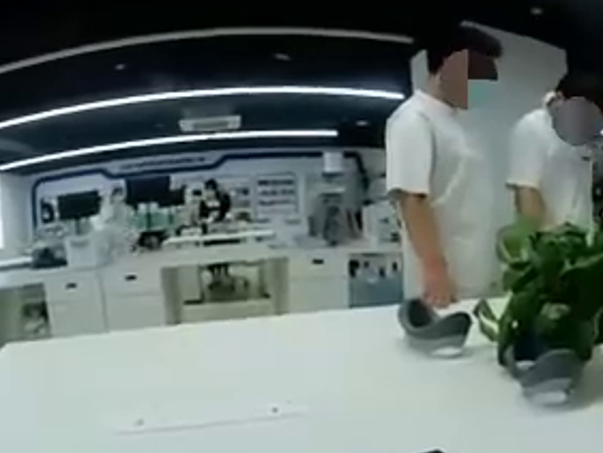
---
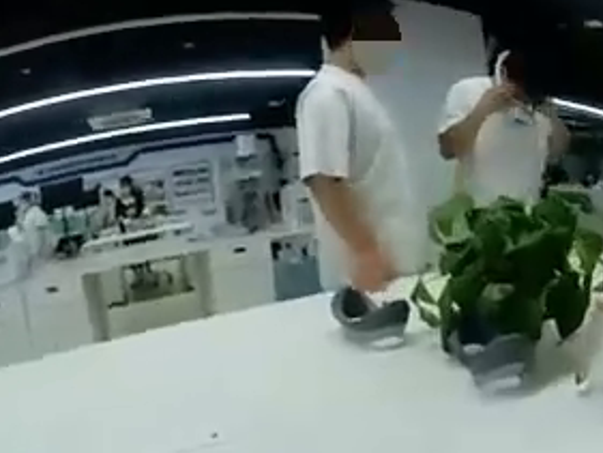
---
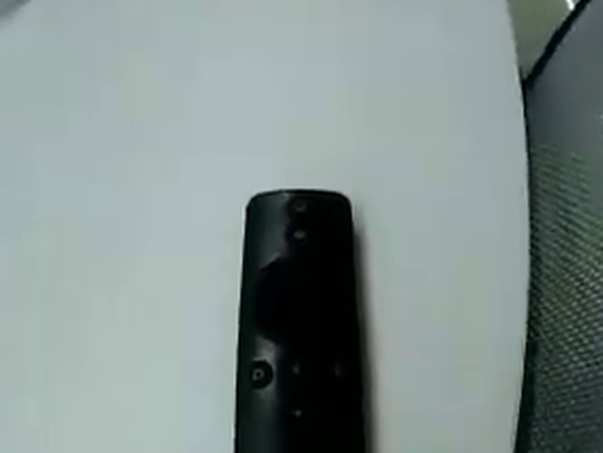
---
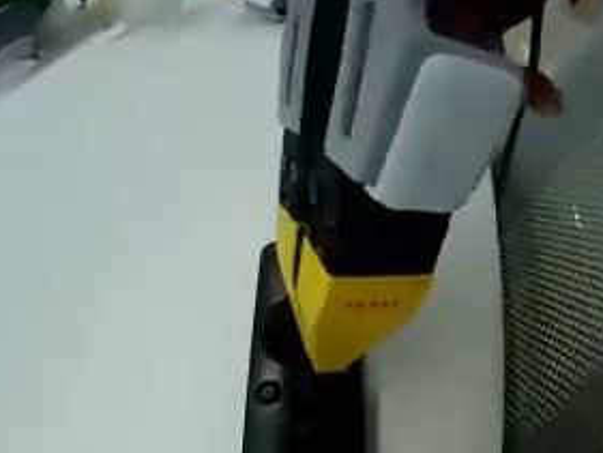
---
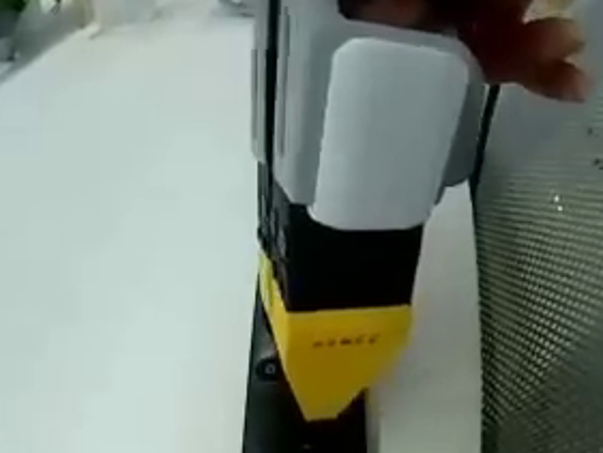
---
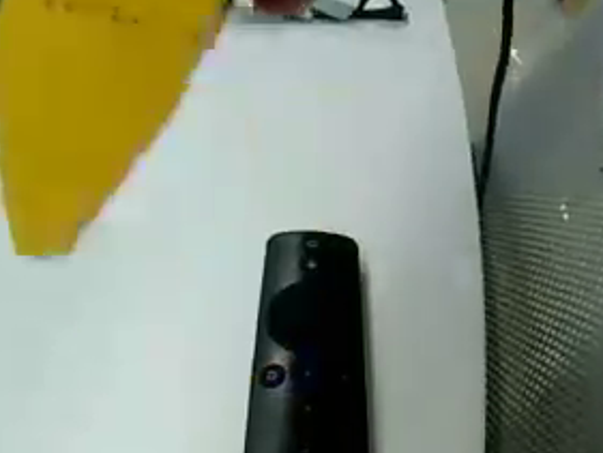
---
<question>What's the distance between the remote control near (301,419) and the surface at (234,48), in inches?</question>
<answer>approx. 14in</answer>
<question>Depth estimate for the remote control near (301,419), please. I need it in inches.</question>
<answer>approx. 5in</answer>
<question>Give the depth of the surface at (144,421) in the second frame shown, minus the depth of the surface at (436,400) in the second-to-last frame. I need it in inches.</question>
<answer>19in</answer>
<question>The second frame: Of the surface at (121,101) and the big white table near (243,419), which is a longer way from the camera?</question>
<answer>the surface at (121,101)</answer>
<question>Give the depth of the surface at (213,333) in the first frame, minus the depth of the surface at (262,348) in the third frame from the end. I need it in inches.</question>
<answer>36in</answer>
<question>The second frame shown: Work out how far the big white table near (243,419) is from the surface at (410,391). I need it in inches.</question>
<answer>approx. 10in</answer>
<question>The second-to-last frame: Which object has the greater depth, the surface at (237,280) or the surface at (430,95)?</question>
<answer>the surface at (237,280)</answer>
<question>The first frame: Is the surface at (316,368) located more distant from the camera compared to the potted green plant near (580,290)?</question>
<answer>yes</answer>
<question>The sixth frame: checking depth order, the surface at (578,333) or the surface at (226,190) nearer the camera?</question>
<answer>the surface at (578,333)</answer>
